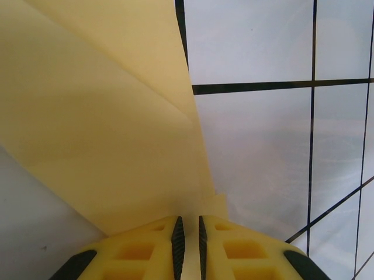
Q: Could you work out the distance between pixel (148, 87) and pixel (94, 44)? In centimetres, please.
A: roughly 2.1 cm
Q: What's the distance from my viewpoint to the white gridded table at pixel (263, 163)? In centimetres, please.
A: roughly 12.4 cm
Q: Depth estimate for pixel (47, 46), please. In centimetres, please.
A: roughly 6.1 cm
Q: distance from the white gridded table at pixel (263, 163) to pixel (332, 50)? In centimetres, please.
A: roughly 10.0 cm
Q: Given pixel (148, 87) and pixel (332, 50), return the one farther from the camera.
A: pixel (332, 50)
Q: If I'm looking through this camera, how far away is pixel (85, 141)? In centimetres, please.
A: roughly 7.0 cm
Q: Taking pixel (266, 157) as the reference, how far behind it is pixel (317, 83) in depth? In centimetres, please.
A: roughly 2.3 cm
Q: Checking: how far is pixel (94, 44) from my camera right now? In centimetres, please.
A: roughly 6.8 cm
